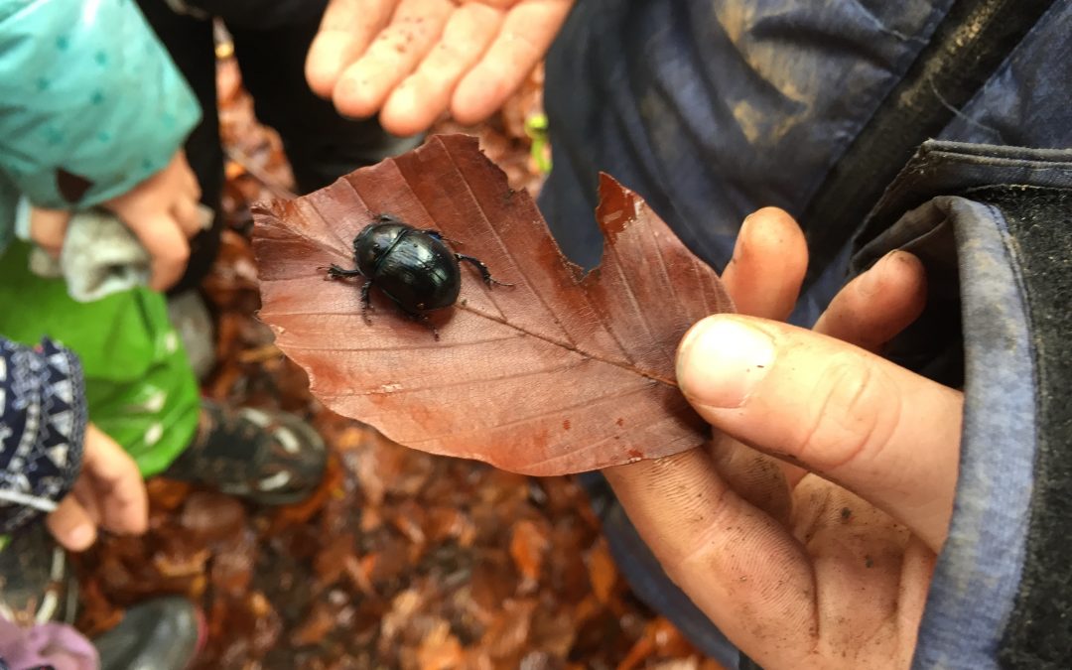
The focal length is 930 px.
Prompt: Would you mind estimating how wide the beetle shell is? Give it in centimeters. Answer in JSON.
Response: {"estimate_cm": 1.1}

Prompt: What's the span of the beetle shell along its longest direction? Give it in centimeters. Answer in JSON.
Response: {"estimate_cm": 1.8}

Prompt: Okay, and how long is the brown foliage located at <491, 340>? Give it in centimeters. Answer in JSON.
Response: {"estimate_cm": 6.8}

